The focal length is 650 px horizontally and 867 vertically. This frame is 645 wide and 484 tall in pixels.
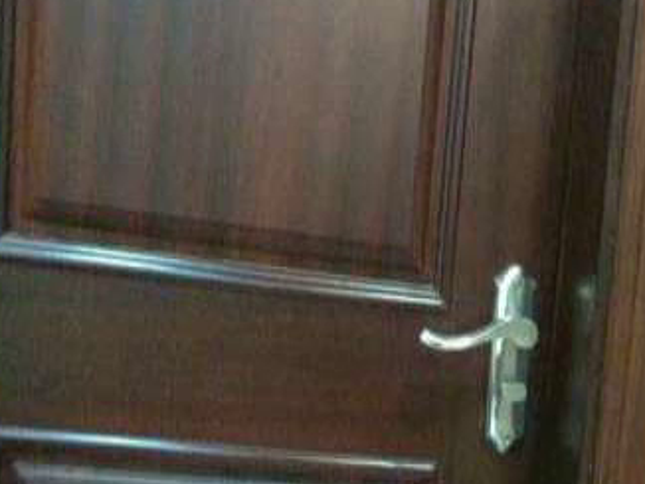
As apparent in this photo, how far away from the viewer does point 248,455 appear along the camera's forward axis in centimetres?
66.1

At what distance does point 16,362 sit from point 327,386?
0.296 m

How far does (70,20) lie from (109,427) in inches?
11.53

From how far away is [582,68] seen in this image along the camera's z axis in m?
0.634

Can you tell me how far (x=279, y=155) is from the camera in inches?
25.99

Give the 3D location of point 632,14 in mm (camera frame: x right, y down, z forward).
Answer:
(282, -156, 561)

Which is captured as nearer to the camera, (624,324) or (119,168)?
(624,324)

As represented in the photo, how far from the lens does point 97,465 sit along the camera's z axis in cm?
66.1

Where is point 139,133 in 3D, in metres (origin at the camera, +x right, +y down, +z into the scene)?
(-0.171, -0.076, 0.660)

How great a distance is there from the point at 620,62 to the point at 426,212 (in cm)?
21.5

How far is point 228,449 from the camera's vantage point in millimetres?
661

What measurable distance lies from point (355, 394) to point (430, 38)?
28.3cm

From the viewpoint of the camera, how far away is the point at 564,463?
60.0cm

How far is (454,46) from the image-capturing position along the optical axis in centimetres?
65.7

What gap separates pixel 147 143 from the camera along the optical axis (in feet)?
2.165

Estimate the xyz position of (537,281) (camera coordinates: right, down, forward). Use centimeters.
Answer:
(22.9, 3.1, 65.6)

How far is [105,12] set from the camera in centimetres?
65.9

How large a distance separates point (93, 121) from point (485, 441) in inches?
17.99

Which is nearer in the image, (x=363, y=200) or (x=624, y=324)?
(x=624, y=324)

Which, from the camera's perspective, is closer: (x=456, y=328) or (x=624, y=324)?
(x=624, y=324)
